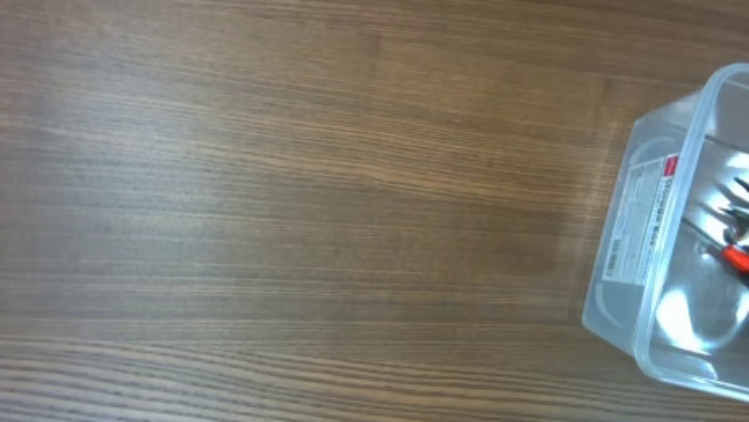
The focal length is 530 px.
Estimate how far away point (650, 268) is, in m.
0.301
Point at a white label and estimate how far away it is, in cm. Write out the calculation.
Location: (648, 178)
Opposite edges: (622, 282), (654, 161)
Apparent size = √((654 − 622)² + (282 − 161)²) = 125 px
True size ≈ 7.8 cm
Depth = focal length × true size ÷ apparent size = 530 × 7.8 ÷ 125 = 33.1 cm
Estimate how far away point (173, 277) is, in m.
0.345
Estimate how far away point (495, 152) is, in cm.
37.2
